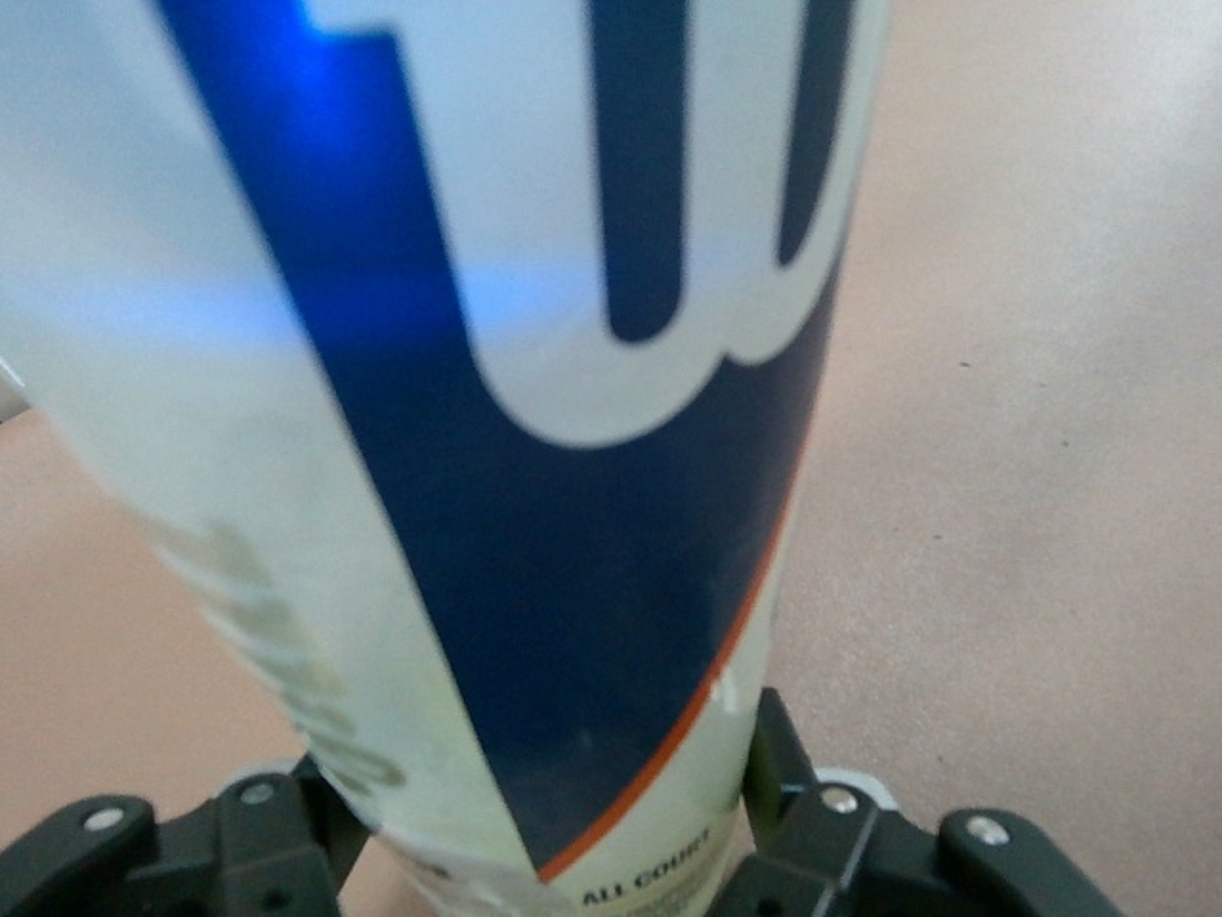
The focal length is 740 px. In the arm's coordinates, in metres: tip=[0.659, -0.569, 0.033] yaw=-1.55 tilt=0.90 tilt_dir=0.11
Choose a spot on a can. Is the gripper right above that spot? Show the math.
Can: pixel (422, 304)
Where the gripper would land: (593, 805)
Gap right in the picture ≈ 0.014 m (measured in the arm's xy plane; from this camera angle, the point appears left of the landing spot)
Gap up in the picture ≈ -0.035 m (measured in the arm's xy plane; from this camera angle, the point appears above the landing spot)
Picture right, in the arm's axes = (cos(yaw), sin(yaw)) = (cos(-1.55), sin(-1.55)) = (0.021, -1.000)
Picture up, in the arm's axes = (-sin(yaw), cos(yaw)) = (1.000, 0.021)
Move = gap right * picture right + gap up * picture up = 0.014 * (0.021, -1.000) + (-0.035) * (1.000, 0.021) = (-0.035, -0.015) m
Goal = tip + move = (0.659, -0.569) + (-0.035, -0.015) = (0.624, -0.584) m
Length of the move = sqrt((-0.035)^2 + (-0.015)^2) = 0.038 m
Lined up (within 0.02 m)? 0.038 >= 0.02, so no
